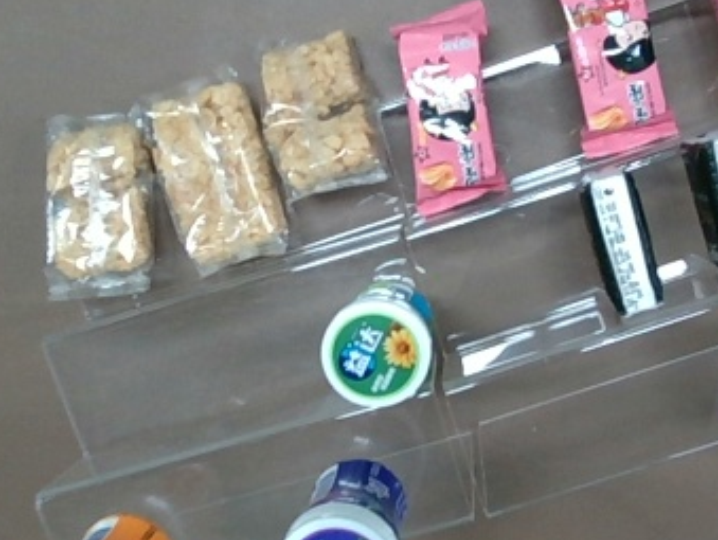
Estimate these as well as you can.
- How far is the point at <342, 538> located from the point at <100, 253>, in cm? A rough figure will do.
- approximately 27 cm
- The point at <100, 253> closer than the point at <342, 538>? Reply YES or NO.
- NO
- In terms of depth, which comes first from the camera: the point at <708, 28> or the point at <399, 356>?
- the point at <399, 356>
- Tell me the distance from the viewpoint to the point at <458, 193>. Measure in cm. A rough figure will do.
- approximately 50 cm
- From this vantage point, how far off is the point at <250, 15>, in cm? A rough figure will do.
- approximately 56 cm
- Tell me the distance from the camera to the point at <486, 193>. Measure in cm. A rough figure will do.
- approximately 50 cm
